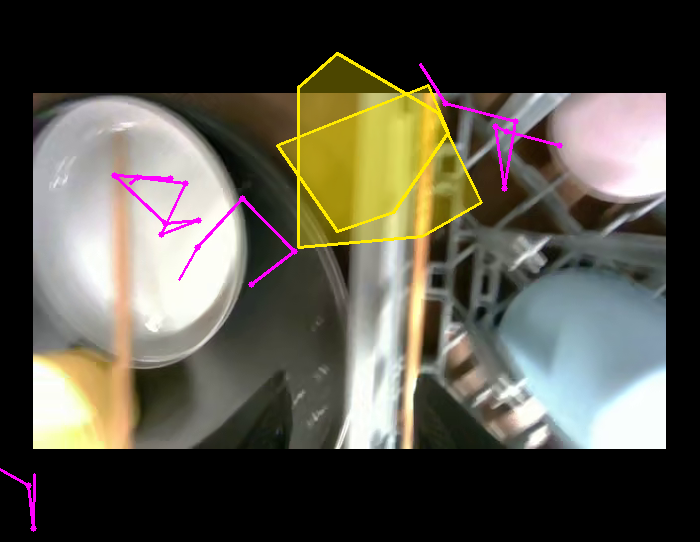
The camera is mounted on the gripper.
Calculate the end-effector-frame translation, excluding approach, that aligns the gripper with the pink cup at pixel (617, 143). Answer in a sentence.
Shift 10.8 centimetres to the right and 6.5 centimetres up.
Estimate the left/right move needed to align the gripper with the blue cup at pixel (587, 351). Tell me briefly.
Something like 8.7 centimetres to the right.
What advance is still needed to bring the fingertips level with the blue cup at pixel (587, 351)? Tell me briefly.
About 2.1 centimetres.
